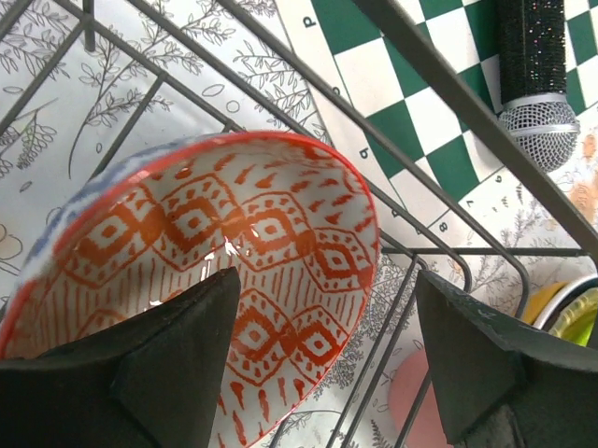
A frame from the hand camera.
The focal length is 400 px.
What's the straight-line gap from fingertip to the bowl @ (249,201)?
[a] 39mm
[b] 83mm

[a]

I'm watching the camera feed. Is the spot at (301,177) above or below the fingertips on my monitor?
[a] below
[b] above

[b]

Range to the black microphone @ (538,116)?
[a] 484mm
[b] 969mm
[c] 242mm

[c]

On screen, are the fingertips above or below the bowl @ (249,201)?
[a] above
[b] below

[b]

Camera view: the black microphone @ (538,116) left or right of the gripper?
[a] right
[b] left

[a]

